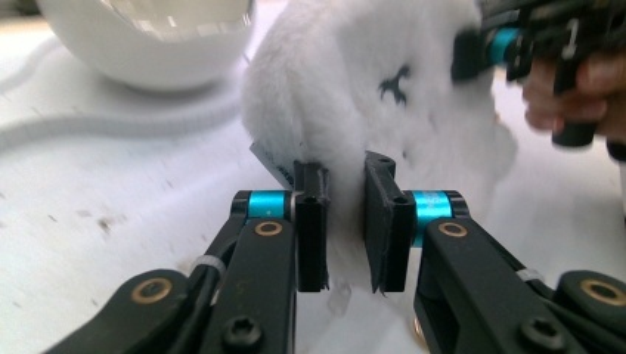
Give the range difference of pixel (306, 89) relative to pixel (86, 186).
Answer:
about -8.9 cm
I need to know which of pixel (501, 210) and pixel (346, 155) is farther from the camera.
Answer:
pixel (501, 210)
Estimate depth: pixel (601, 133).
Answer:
about 21.9 cm
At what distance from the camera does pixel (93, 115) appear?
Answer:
about 21.0 cm
